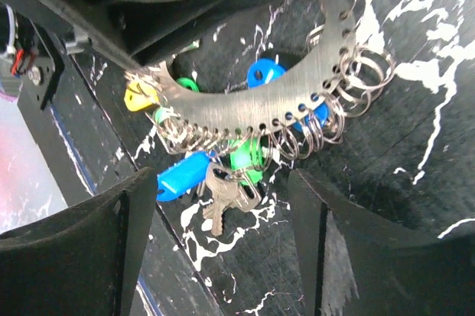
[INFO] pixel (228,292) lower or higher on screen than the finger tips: lower
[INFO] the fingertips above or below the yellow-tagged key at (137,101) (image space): below
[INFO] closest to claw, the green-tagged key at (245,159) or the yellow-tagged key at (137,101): green-tagged key
